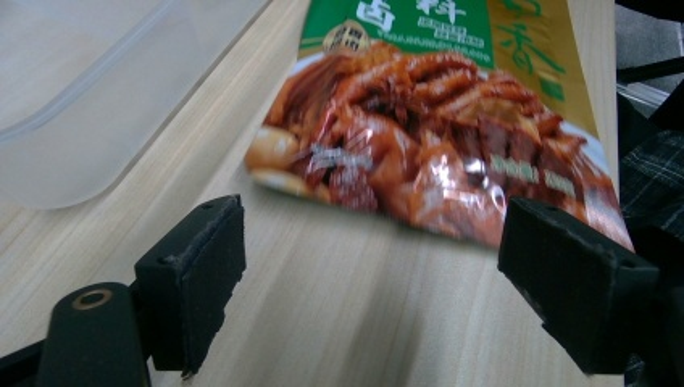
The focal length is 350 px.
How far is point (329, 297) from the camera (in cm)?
12.8
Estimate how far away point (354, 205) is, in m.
0.14
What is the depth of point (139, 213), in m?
0.13
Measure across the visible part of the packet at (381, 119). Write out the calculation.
Physical size ≈ 16.2 cm
Edges: (266, 117), (595, 124)
Apparent size = sqrt((595 - 266)^2 + (124 - 117)^2) = 329 px
